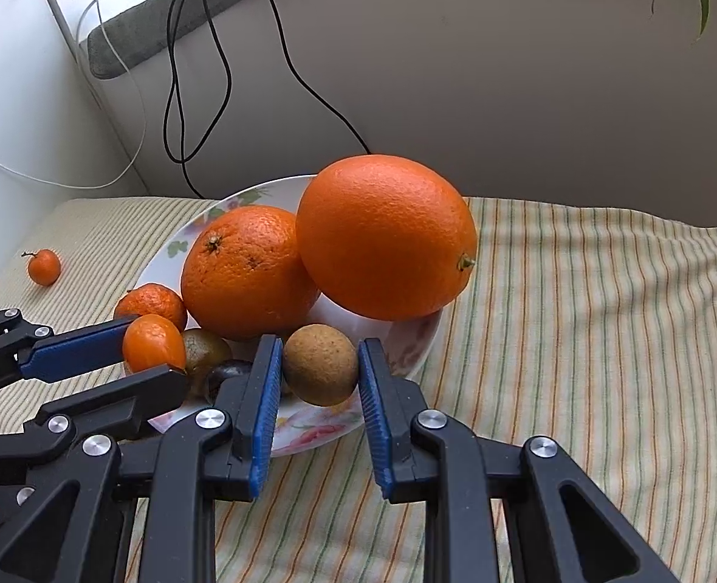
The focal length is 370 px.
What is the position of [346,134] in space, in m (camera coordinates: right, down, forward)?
(-0.011, -0.172, 0.384)

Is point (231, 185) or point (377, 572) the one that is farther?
point (231, 185)

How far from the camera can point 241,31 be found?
0.991ft

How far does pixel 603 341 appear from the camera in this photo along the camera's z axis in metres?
0.160

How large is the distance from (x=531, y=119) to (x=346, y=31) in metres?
0.198

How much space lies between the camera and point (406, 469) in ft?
0.243

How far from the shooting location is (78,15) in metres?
0.326

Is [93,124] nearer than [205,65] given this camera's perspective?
No

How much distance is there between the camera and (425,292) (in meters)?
0.129

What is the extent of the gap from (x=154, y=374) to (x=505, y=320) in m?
0.161

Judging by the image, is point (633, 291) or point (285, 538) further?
point (633, 291)

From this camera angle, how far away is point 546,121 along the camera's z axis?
30.6cm

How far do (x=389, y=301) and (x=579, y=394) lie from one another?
0.106m

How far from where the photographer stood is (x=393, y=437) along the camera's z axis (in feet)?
0.257

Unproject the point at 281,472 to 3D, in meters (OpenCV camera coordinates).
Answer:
(-0.033, 0.084, 0.155)

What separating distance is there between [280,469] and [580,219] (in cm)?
22.1

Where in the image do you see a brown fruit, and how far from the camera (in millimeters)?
[321, 365], 112 millimeters

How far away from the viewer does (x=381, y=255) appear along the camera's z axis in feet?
0.409
